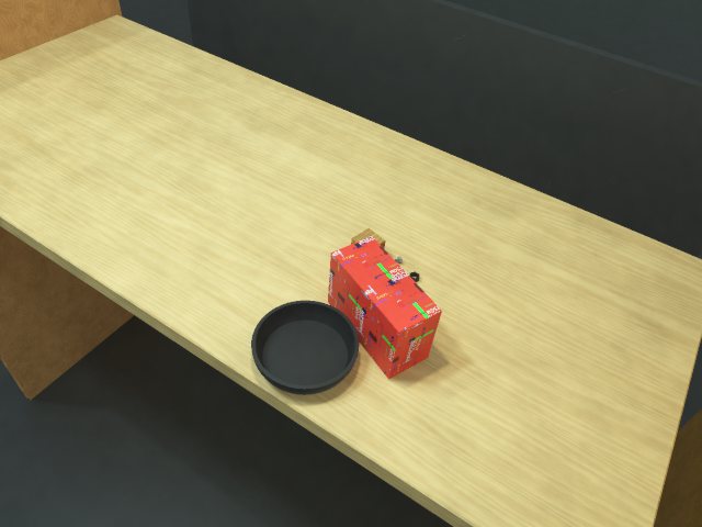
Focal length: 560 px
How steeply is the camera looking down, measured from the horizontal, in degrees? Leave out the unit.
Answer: 46
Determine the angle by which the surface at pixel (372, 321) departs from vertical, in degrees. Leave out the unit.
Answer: 0
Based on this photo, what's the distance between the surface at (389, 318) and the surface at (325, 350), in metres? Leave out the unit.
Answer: 0.11
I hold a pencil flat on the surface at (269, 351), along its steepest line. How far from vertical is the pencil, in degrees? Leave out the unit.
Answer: 89
